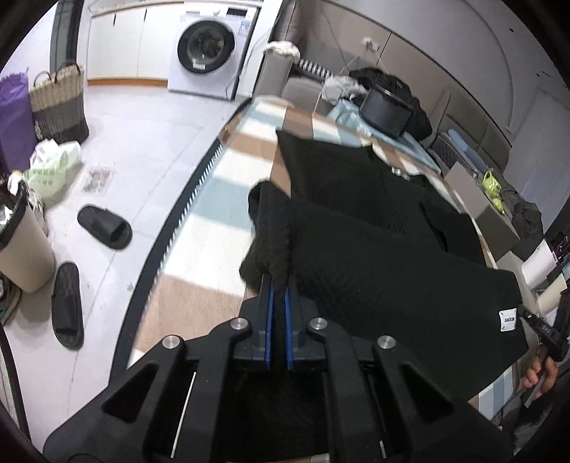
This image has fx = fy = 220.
Operator: Give me the range from the camera to the washing machine seen at (205, 46). Give it in millimeters.
Robot: 1268
Operator: Give me the range from the camera to the dark box seen at (386, 110). Give it in millimeters.
Robot: 901
Operator: Give me the range from the camera to the checked table seen at (213, 228). Give it in millimeters.
Robot: 190
Operator: Give me the range from the camera to pixel (149, 204). Give it in millimeters.
Robot: 750
Operator: Give me the range from the camera to pixel (243, 143). Give it in millimeters.
Robot: 300
Operator: Give me the range from the camera to pixel (408, 193). Give it in millimeters.
Robot: 341
Operator: I need the actual distance from the washing machine seen at (205, 46) to the checked table seen at (213, 228), not the on-screen one. Give it in millimeters.
Robot: 1844
